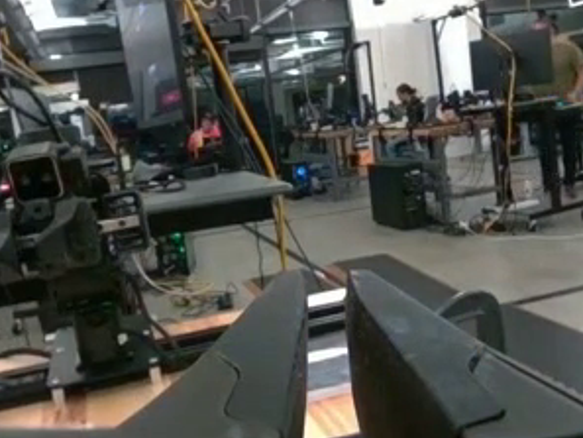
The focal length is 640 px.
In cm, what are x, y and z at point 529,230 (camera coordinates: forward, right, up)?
(424.7, 156.8, -7.1)

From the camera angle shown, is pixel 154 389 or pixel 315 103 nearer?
pixel 154 389

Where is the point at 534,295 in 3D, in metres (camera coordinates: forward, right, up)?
(3.100, 1.167, -0.363)

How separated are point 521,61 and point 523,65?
2.9cm

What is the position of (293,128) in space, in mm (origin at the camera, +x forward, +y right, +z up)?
(5250, 12, 756)

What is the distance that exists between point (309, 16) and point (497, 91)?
1.77m

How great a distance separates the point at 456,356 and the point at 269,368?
0.072ft

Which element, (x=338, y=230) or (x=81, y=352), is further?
(x=338, y=230)

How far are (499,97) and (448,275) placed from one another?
1.42 metres

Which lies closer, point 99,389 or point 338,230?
point 99,389

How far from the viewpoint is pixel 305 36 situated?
5202mm

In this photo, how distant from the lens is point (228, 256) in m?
4.14

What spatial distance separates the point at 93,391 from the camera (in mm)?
699

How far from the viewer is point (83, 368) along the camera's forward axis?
0.72m

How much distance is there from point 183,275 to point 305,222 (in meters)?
1.56

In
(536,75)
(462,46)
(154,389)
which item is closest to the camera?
(154,389)

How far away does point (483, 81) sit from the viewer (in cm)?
431.9

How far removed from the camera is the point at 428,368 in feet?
0.24

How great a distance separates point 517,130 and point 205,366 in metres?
4.54

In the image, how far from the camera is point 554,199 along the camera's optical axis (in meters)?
4.37

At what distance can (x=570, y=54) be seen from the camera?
14.033 ft

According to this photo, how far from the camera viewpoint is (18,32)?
443.6cm

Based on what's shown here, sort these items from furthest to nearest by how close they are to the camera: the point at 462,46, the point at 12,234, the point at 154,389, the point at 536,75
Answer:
1. the point at 462,46
2. the point at 536,75
3. the point at 154,389
4. the point at 12,234
